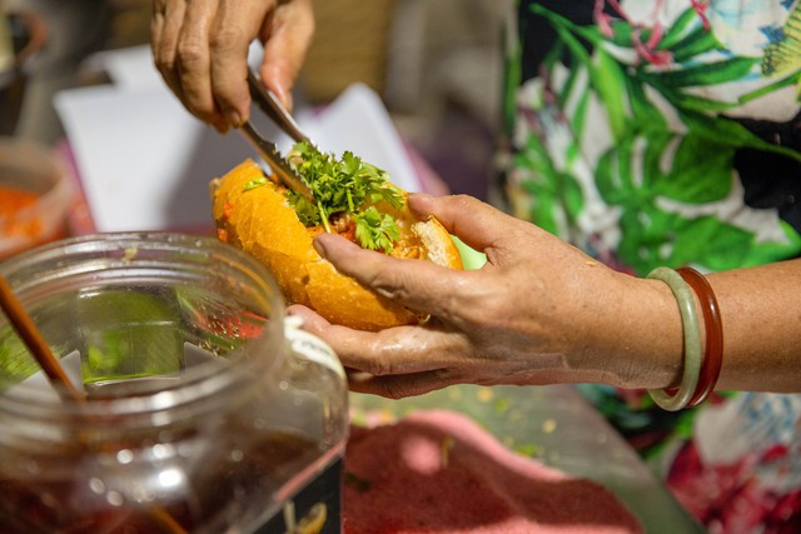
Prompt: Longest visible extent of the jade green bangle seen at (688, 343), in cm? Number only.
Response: 7.0

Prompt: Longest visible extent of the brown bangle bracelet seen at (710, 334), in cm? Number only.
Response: 6.4

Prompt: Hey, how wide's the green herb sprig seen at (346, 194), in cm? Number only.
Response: 4.1

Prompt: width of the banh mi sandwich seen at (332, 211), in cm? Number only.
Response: 8.4

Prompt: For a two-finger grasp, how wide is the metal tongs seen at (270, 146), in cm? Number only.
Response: 2.9

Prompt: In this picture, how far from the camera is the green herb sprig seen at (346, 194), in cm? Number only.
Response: 67.2

